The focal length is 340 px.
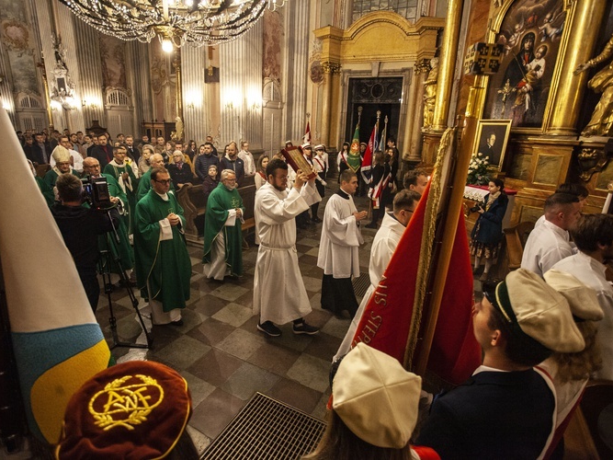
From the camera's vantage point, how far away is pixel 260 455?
103 inches

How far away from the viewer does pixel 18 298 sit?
0.92 m

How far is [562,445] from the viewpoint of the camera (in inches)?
67.6

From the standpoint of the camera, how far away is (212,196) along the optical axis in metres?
5.47

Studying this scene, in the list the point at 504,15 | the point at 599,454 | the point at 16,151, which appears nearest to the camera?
the point at 16,151

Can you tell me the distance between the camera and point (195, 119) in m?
12.5

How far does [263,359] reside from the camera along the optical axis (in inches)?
148

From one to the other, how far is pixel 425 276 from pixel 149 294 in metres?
3.55

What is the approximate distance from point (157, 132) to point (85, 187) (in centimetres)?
1655

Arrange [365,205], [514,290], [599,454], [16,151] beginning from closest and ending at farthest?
[16,151] < [514,290] < [599,454] < [365,205]

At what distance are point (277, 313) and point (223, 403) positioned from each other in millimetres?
1209

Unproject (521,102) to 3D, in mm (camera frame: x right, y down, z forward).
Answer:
(4994, -2962, 8107)

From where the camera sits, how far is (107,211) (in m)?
3.22

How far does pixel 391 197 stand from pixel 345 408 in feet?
32.1

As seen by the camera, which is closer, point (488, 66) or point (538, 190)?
point (488, 66)

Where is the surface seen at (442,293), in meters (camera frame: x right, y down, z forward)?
(0.68, 0.32, 1.73)

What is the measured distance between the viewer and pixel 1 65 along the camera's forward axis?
13.8 m

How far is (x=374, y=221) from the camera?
9158mm

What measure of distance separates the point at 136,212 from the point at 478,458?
398cm

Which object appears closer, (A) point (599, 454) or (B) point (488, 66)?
(B) point (488, 66)

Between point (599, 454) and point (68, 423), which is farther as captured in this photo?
point (599, 454)

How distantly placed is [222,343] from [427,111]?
34.3ft

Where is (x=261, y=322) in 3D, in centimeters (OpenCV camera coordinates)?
(-55, 112, 412)
